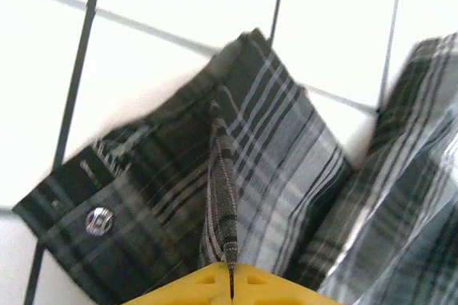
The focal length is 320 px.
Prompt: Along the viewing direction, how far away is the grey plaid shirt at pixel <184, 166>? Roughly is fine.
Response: ~16 cm.

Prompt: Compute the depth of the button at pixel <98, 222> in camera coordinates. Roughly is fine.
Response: ~15 cm.

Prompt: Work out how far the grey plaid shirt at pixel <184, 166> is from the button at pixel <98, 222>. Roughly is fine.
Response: ~5 cm.

